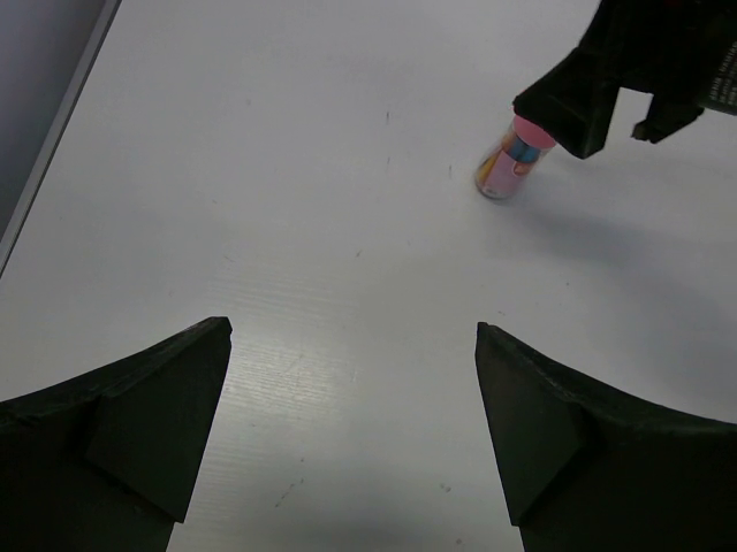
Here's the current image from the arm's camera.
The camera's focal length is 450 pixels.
Please tell me whether point (601, 472) or point (168, 115) is farther from the camera. Format: JSON
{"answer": "point (168, 115)"}
what depth is point (519, 21) at
Measure in metres. Format: JSON
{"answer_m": 0.540}
If I'm looking through this camera, how far away is point (263, 235) (metres)? Format: JSON
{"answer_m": 0.410}
Point (689, 212) is how far from the camera (metres)? Format: JSON
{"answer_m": 0.485}
What distance separates point (44, 337) from the camera (metres)? Format: JSON
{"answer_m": 0.358}
For this image, determine the depth of point (484, 434). Measure in metres. Format: JSON
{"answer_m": 0.383}
Please determine how far apart point (689, 212) and point (601, 472) are. Measure in metres. Format: JSON
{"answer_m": 0.532}
